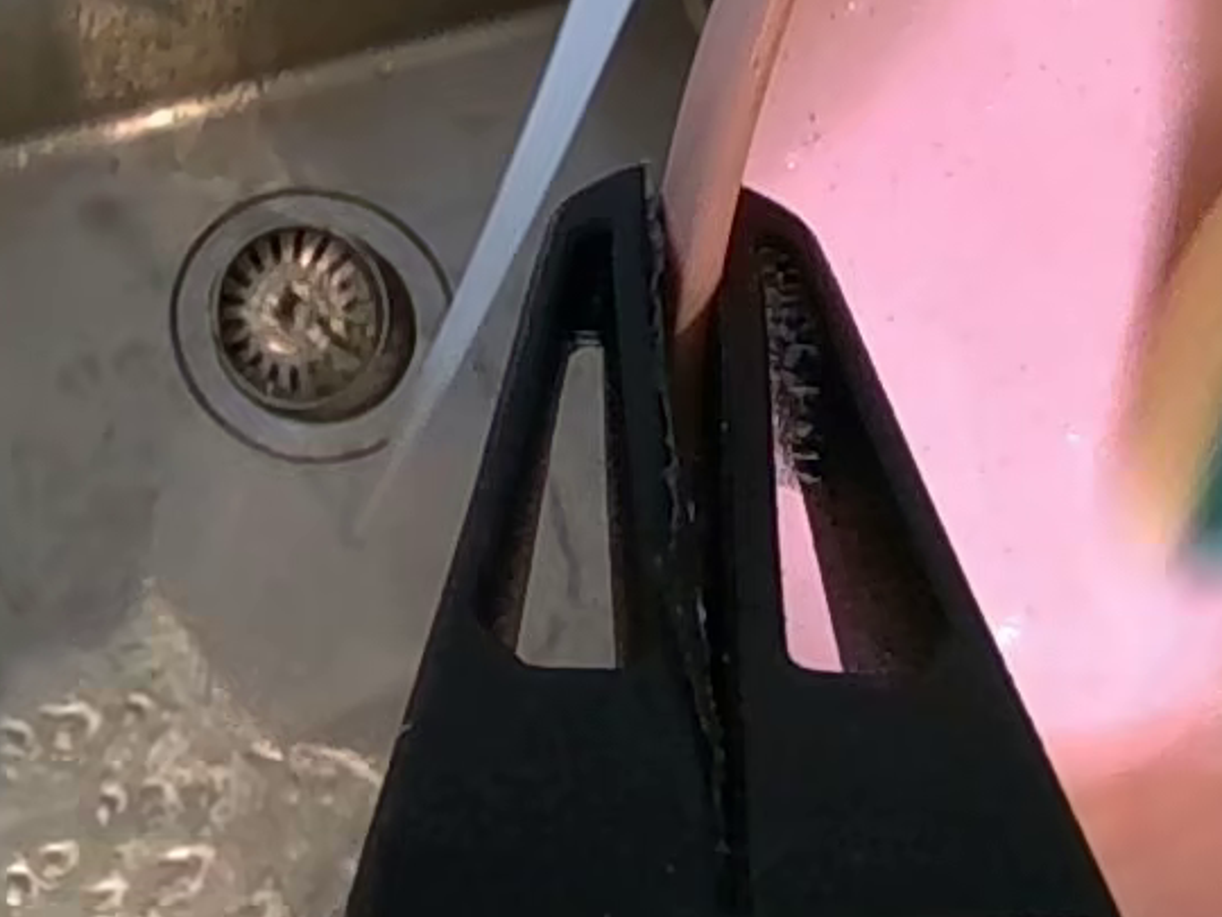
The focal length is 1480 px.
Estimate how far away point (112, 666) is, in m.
0.550
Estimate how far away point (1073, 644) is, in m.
0.189
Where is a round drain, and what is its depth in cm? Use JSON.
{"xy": [306, 290], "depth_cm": 62.8}
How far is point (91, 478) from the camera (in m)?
0.574
